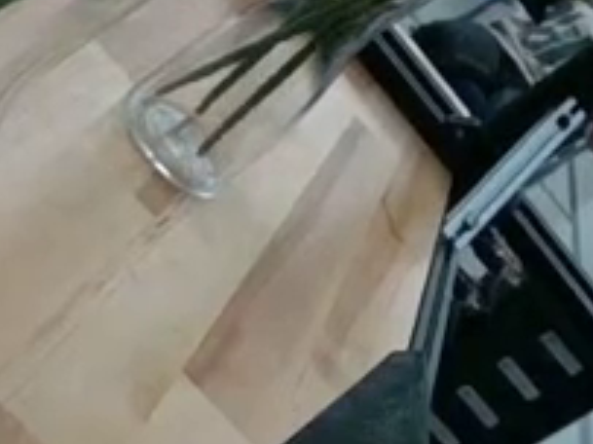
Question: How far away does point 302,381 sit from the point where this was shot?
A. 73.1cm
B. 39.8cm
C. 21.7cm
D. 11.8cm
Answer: B

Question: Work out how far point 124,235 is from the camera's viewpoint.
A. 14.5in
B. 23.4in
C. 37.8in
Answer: A

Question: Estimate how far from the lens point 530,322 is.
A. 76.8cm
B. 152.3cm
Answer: A

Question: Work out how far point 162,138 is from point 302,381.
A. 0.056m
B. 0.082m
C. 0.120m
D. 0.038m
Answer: C

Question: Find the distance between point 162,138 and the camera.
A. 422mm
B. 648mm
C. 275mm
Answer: A

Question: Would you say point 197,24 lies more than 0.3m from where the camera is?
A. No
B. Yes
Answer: B

